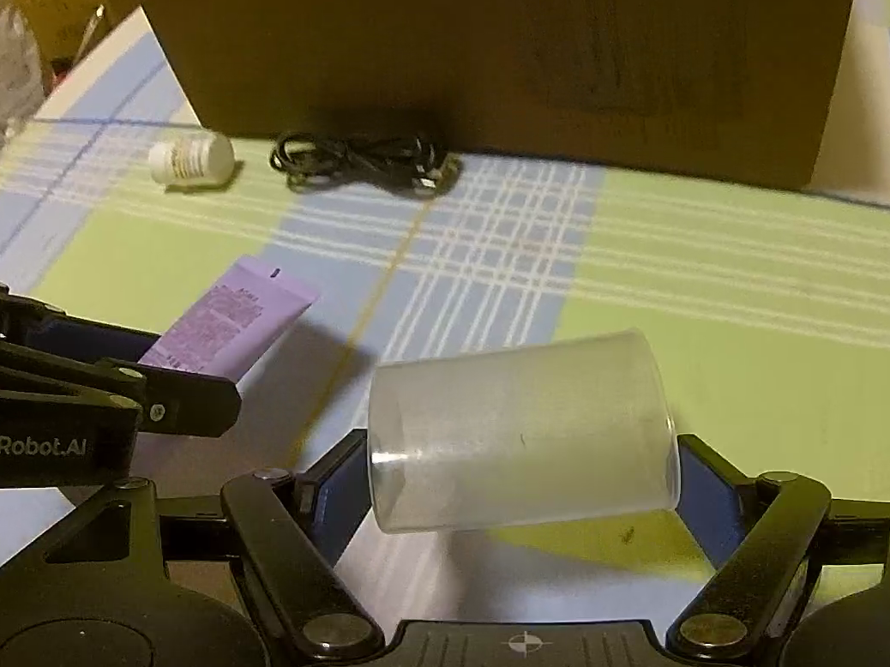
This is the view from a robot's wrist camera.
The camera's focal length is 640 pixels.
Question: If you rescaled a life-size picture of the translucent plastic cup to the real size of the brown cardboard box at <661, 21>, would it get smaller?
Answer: no

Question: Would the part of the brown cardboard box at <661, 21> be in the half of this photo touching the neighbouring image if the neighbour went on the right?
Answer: yes

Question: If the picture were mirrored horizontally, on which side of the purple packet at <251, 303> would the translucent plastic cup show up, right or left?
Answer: left

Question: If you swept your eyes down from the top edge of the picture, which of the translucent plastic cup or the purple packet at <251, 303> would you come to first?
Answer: the purple packet

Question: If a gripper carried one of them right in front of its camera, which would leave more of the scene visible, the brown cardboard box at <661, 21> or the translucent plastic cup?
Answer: the translucent plastic cup

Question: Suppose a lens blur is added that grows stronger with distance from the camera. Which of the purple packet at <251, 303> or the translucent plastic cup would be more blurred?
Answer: the purple packet

